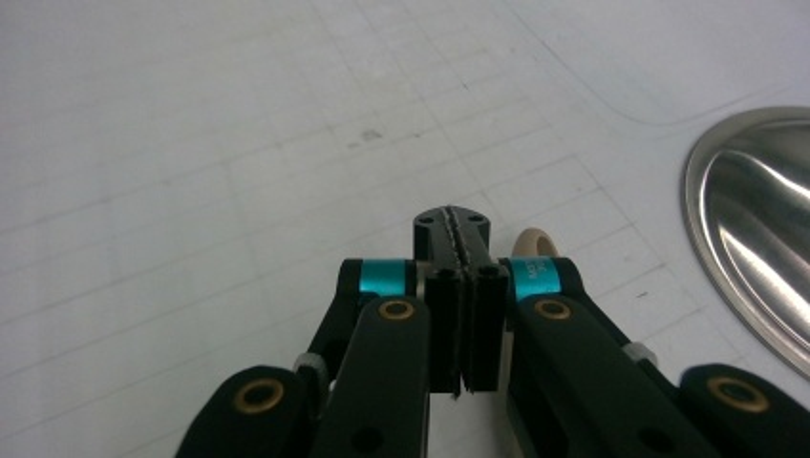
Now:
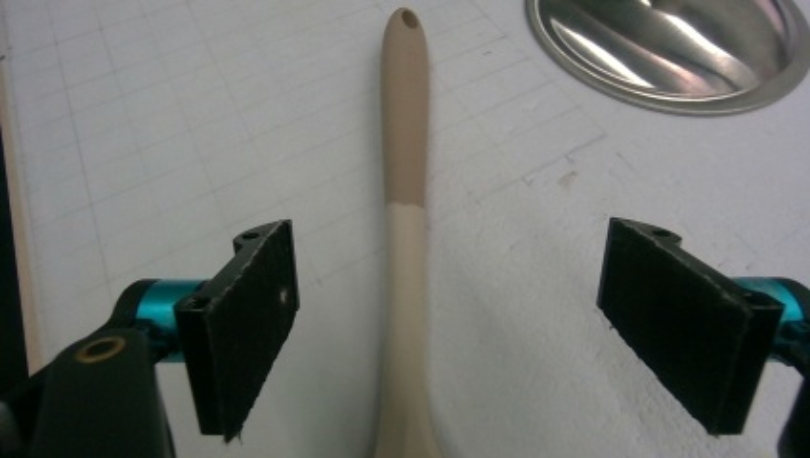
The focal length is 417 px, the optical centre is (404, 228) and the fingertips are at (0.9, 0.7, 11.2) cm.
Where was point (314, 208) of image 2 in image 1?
out of view
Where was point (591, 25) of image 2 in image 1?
[778, 249]
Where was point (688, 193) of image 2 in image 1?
out of view
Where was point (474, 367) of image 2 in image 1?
out of view
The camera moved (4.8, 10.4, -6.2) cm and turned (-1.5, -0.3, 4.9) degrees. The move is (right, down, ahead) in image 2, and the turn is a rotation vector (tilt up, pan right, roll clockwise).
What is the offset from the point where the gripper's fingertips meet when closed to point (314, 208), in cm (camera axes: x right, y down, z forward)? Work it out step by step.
Match in image 1: out of view, so can't triangulate
Depth ≈ 17.3 cm
Right of the camera = (x - centre x) × depth / focal length = (314 - 404) × 17.3 / 417 = -3.7 cm
Down from the camera = (y - centre y) × depth / focal length = (208 - 228) × 17.3 / 417 = -0.8 cm
From the fingertips = (right, down, depth) - fingertips = (-3.7, -0.8, 17.3) - (0.9, 0.7, 11.2) = (-4.6, -1.5, 6.1) cm
Between the fingers? no
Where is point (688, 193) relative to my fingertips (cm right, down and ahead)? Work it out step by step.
Match in image 1: out of view, so can't triangulate
Depth ≈ 17.4 cm
Right of the camera ≈ 12.0 cm
Down from the camera ≈ -1.5 cm
From the fingertips = (right, down, depth) - fingertips = (12.0, -1.5, 17.4) - (0.9, 0.7, 11.2) = (11.1, -2.2, 6.2) cm
Between the fingers? no
